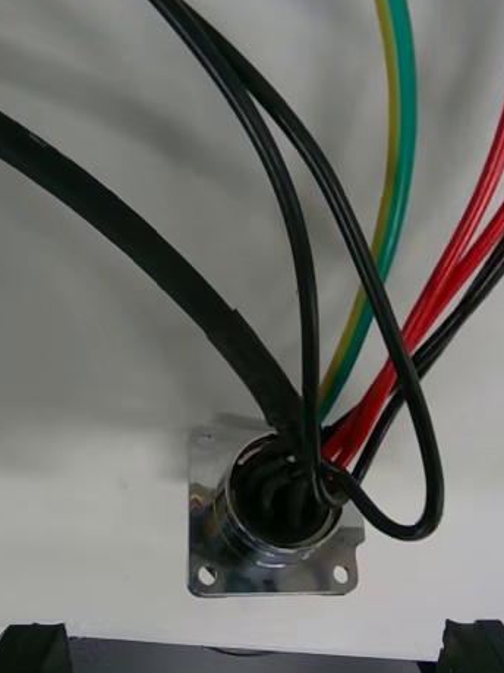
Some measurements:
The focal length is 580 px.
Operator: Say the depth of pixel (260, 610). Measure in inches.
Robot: 5.5 in
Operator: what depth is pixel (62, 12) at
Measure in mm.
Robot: 66 mm
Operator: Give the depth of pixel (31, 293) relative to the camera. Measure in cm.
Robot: 8.6 cm
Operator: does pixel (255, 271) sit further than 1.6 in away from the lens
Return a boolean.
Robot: true
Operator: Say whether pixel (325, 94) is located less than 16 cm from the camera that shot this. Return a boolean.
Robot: true
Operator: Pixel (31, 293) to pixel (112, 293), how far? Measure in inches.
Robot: 0.5 in
